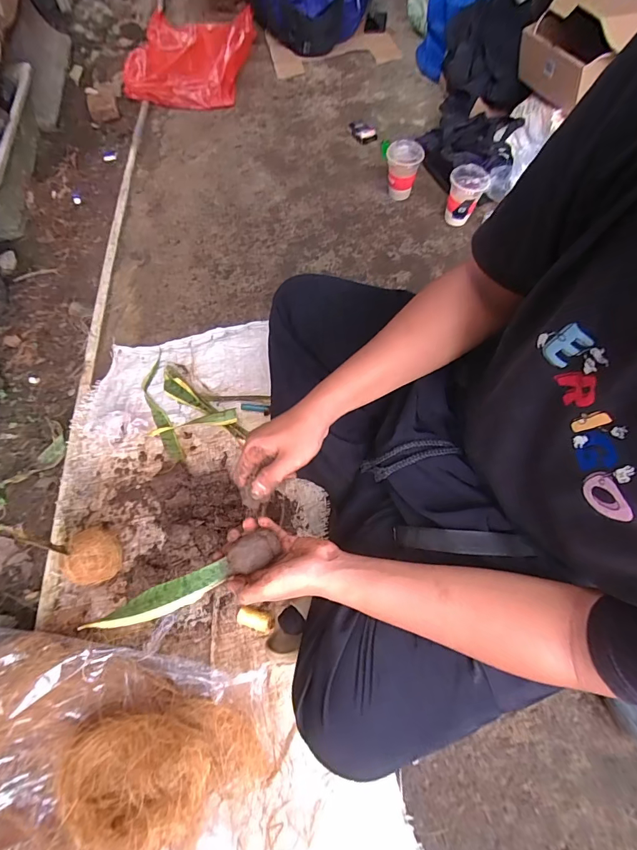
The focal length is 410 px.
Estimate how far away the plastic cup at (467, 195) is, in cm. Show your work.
Opposite edges: (481, 167), (447, 224)
Actual size ≈ 16.4 cm
Size in pixels = √((481 − 447)² + (224 − 167)²) = 66 px
Distance = focal length × actual size ÷ size in pixels = 410 × 16.4 ÷ 66 = 101.9 cm
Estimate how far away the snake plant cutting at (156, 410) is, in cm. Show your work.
Opposite edges: (157, 357), (182, 462)
Actual size ≈ 21.5 cm
Size in pixels = √((182 − 157)² + (462 − 357)²) = 108 px
Distance = focal length × actual size ÷ size in pixels = 410 × 21.5 ÷ 108 = 81.6 cm
